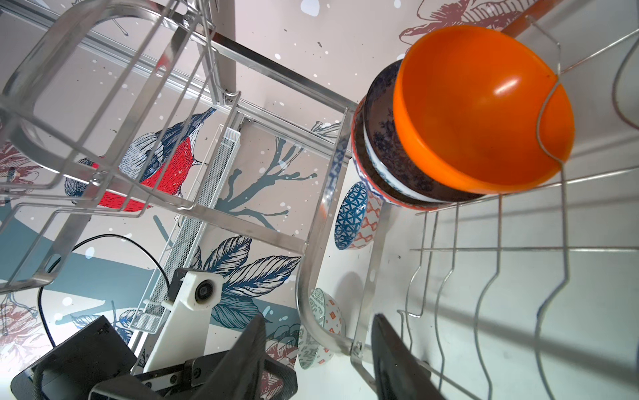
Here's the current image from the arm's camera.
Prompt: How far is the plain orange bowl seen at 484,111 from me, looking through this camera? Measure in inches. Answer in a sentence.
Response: The camera is separated from the plain orange bowl seen at 484,111 by 6.4 inches.

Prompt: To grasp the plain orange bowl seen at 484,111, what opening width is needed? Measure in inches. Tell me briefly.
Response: The plain orange bowl seen at 484,111 measures 4.4 inches across.

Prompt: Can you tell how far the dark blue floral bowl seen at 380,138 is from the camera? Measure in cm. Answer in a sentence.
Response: The distance between the lens and the dark blue floral bowl seen at 380,138 is 16.4 centimetres.

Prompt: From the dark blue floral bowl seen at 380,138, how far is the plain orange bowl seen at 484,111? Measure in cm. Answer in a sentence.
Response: The distance separating the dark blue floral bowl seen at 380,138 and the plain orange bowl seen at 484,111 is roughly 7.8 centimetres.

